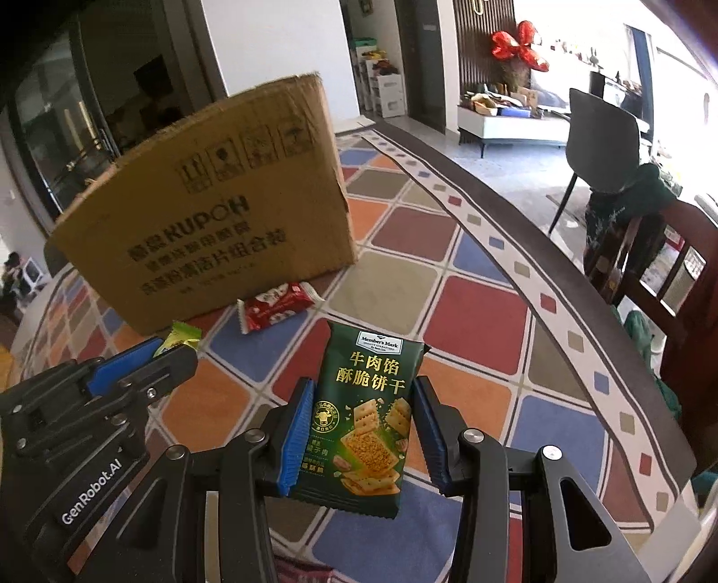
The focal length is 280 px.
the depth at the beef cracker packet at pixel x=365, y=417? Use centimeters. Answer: Roughly 10 centimeters
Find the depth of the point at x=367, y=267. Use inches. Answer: Roughly 9 inches
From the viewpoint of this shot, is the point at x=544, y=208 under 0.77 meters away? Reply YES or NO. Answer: NO
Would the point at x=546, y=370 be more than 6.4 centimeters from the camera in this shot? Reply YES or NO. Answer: YES
